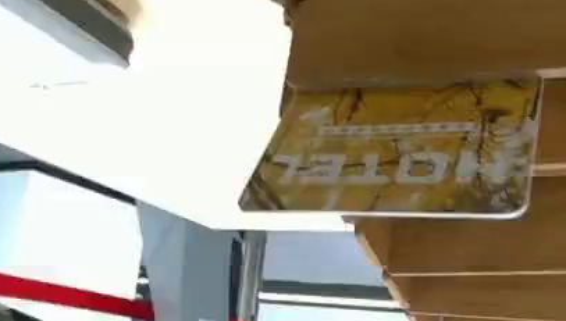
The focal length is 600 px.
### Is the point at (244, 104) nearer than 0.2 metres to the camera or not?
nope

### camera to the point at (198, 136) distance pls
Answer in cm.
42.7 centimetres

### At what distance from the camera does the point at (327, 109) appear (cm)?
13.0 centimetres

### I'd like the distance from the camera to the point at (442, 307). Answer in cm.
20.1 centimetres

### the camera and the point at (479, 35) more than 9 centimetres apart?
yep

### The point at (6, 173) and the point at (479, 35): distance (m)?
3.920 metres

